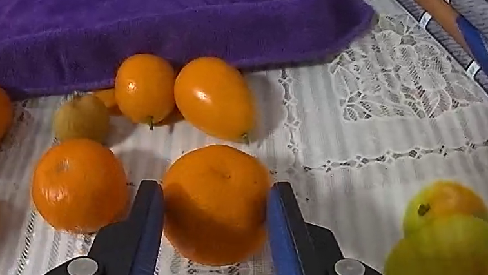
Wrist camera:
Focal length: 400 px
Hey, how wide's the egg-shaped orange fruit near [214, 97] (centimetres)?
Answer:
4.2cm
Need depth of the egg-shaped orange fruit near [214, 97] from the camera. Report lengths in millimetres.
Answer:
167mm
